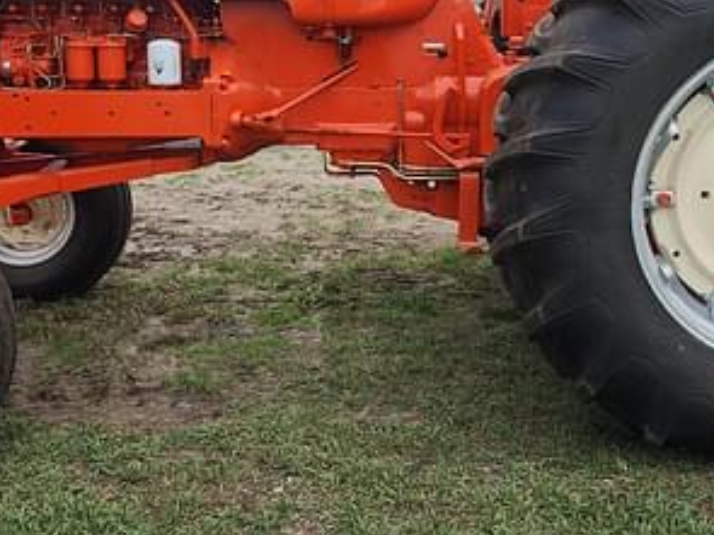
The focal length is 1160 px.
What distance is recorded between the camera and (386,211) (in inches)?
230

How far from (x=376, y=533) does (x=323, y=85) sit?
1.51 m

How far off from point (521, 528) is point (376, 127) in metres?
1.48

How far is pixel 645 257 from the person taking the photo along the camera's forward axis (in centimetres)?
283

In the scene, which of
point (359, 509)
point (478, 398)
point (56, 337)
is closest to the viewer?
point (359, 509)

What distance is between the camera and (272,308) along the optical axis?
4.37m

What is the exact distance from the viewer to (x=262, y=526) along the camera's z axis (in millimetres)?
2725

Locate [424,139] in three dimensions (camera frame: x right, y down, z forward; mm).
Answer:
(215, -408, 3648)

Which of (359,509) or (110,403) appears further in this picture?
(110,403)

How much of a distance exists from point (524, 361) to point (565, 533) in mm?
1089

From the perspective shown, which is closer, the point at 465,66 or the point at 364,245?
the point at 465,66

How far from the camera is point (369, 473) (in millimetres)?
2949

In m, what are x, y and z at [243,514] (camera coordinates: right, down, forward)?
(-0.26, 0.57, 2.78)

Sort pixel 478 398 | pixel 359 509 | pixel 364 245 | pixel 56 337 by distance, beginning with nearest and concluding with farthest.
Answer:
1. pixel 359 509
2. pixel 478 398
3. pixel 56 337
4. pixel 364 245

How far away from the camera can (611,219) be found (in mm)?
2750

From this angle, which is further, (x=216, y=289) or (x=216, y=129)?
(x=216, y=289)

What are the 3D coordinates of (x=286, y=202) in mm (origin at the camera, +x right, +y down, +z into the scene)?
(-367, -345, 6071)

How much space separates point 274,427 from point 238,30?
4.00ft

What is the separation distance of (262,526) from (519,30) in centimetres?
218

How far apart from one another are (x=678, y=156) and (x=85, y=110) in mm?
1767

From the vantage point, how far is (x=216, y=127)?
3577 mm

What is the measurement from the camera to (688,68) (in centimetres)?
271

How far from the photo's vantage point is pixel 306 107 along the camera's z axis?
3.64 meters
